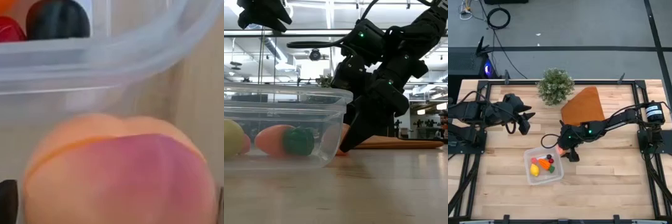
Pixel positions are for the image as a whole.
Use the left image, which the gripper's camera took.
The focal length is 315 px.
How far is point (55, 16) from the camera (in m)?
0.117
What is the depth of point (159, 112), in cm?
12.6
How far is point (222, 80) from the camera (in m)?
0.128
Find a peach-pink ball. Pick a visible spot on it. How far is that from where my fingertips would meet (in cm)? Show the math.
Where the fingertips would meet: at (120, 195), depth ≈ 10.9 cm
Peach-pink ball: at (118, 210), depth ≈ 7.7 cm
Ahead = object depth - fingertip depth = 7.7 - 10.9 = -3.2 cm
Right of the fingertips ≈ -0.4 cm
Down from the fingertips ≈ -0.2 cm
Distance = sqrt(ahead^2 + right^2 + down^2) = sqrt((-3.2)^2 + (-0.4)^2 + (-0.2)^2) = 3.2 cm
